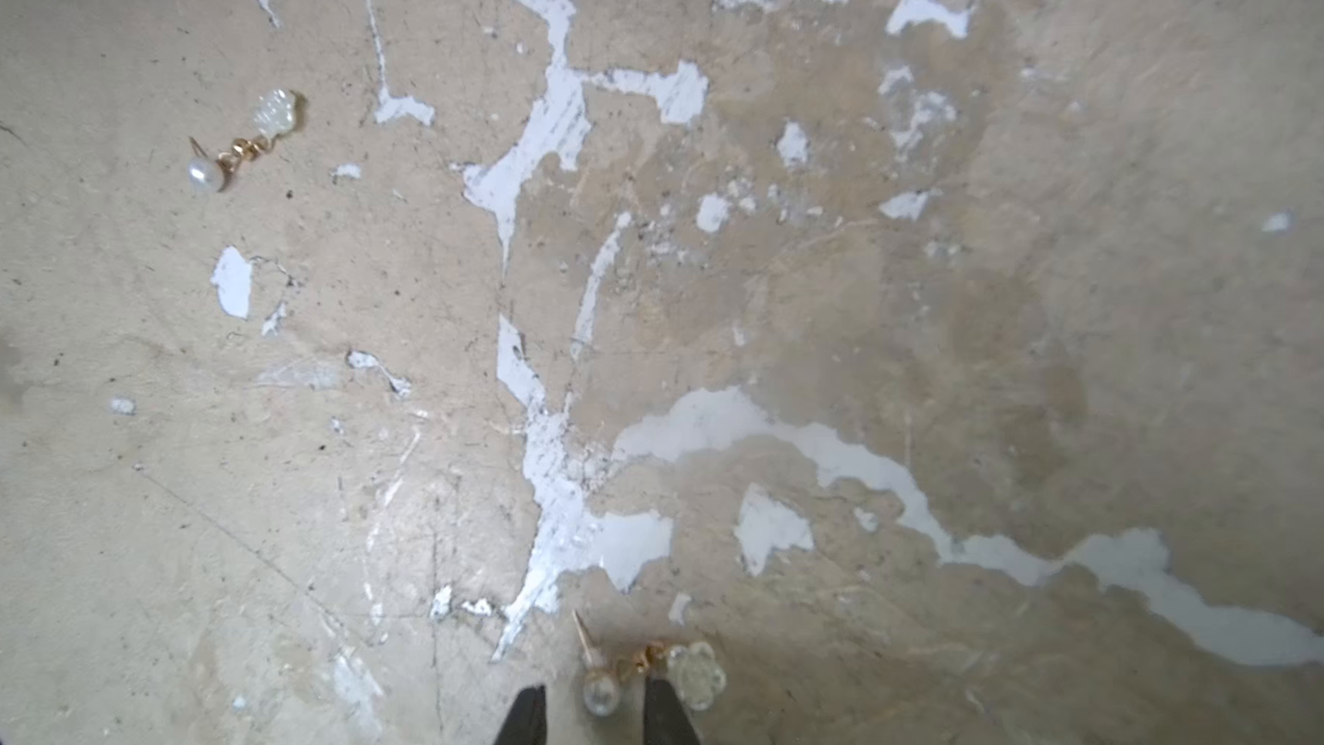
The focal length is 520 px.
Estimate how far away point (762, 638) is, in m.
0.11
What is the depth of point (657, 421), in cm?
11.3
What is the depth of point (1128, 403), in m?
0.10
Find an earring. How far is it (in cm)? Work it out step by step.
Position in the image: (211, 173)
Edge pixels: (188, 173), (296, 110)
Size in pixels = sqrt((296 - 188)^2 + (173 - 110)^2) = 125 px
Physical size: about 3.1 cm
Distance from the camera = focal length * physical size / size in pixels = 520 * 3.1 / 125 = 12.9 cm
